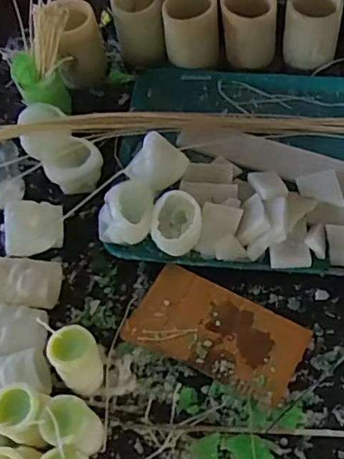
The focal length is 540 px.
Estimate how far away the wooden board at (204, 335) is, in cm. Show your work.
Endpoints: (140, 300), (294, 374)
Actual span ≈ 21.6 cm
Apparent span = √((294 − 140)² + (374 − 300)²) = 171 px
Distance = focal length × actual span ÷ apparent span = 540 × 21.6 ÷ 171 = 68.2 cm
